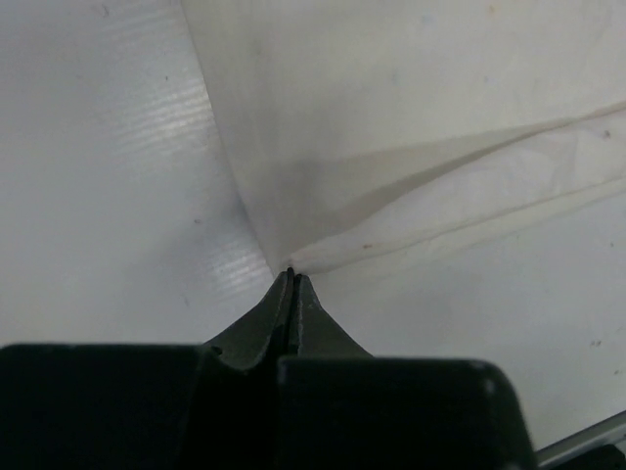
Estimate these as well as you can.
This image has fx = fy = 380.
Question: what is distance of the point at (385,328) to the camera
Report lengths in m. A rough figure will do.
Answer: 0.27 meters

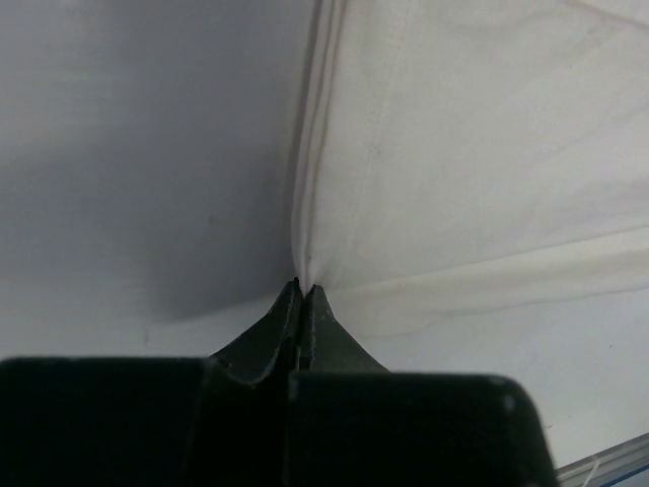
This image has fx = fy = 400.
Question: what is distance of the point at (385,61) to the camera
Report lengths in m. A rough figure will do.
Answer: 0.12 meters

